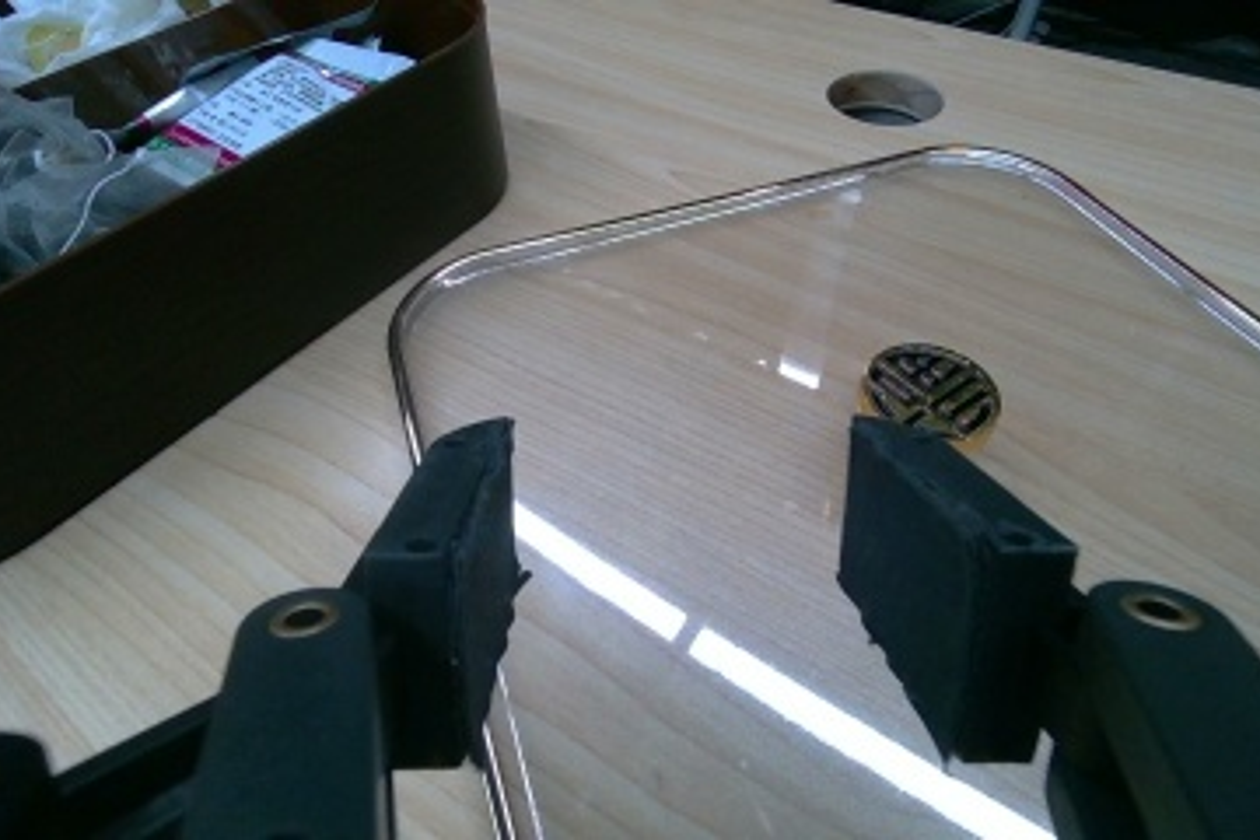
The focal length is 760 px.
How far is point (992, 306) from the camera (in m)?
0.246
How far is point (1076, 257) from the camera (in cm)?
26.0
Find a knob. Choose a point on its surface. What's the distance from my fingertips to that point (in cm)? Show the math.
Where the fingertips would meet: pixel (675, 464), depth ~ 11.2 cm
Knob: pixel (932, 386), depth ~ 18.5 cm
Ahead = object depth - fingertip depth = 18.5 - 11.2 = 7.3 cm
Right of the fingertips ~ 6.9 cm
Down from the fingertips ~ -1.5 cm
Straight-line distance = sqrt(ahead**2 + right**2 + down**2) = sqrt(7.3**2 + 6.9**2 + (-1.5)**2) = 10.2 cm
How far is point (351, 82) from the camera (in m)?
0.251
